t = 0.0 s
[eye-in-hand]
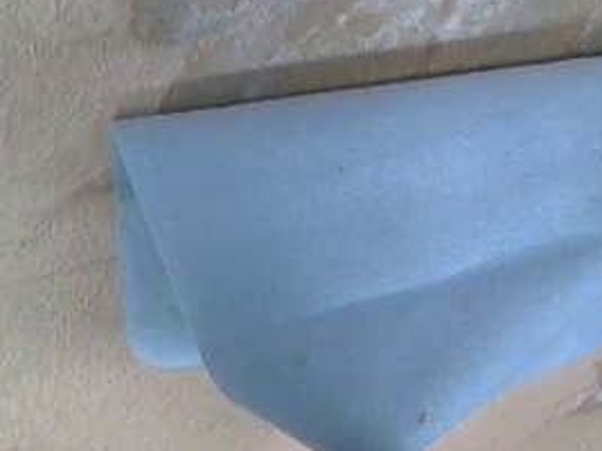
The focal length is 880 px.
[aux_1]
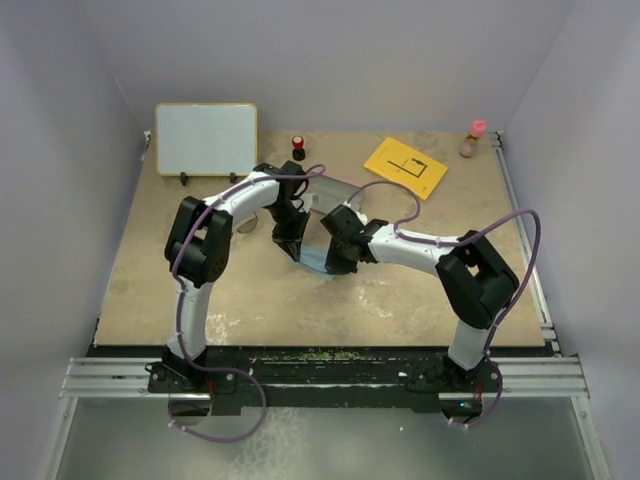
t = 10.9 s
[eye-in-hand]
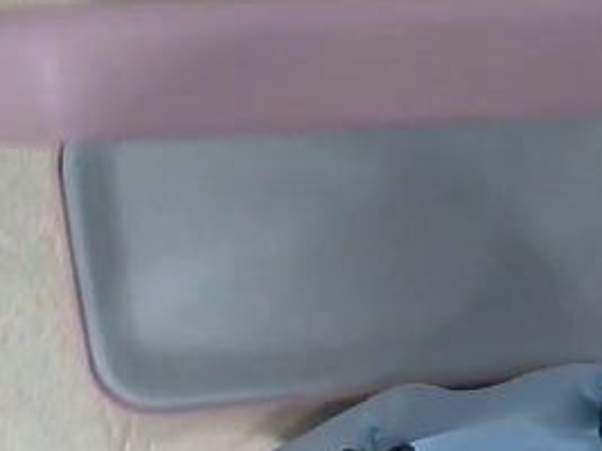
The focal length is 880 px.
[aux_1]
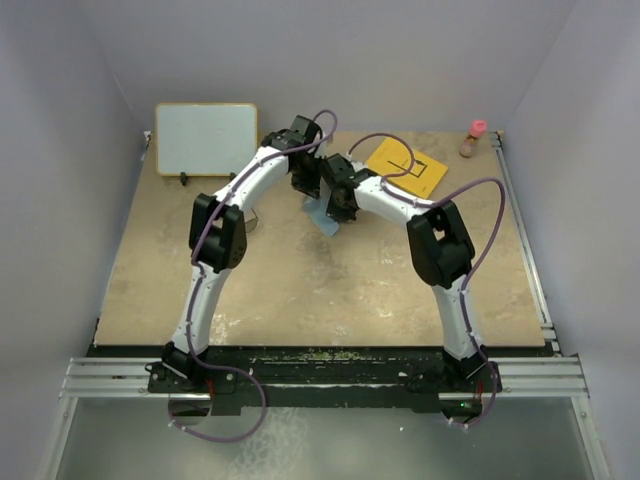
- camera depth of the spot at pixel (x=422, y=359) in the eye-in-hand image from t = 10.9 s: 8.1 inches
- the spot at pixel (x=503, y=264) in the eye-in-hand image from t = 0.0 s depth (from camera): 5.4 inches
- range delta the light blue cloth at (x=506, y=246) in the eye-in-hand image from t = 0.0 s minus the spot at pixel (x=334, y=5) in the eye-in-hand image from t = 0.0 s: 0.8 inches
